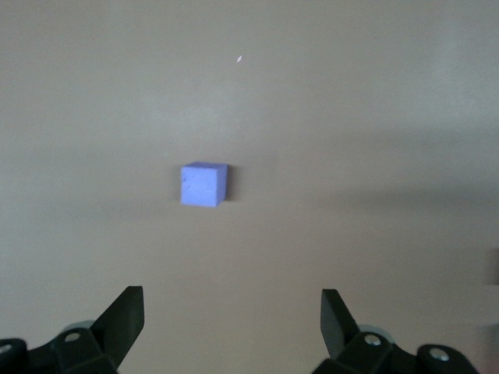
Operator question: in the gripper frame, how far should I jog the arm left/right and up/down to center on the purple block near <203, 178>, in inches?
left: 2.6, up: 2.1
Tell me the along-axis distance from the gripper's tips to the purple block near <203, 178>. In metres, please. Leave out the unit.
0.317
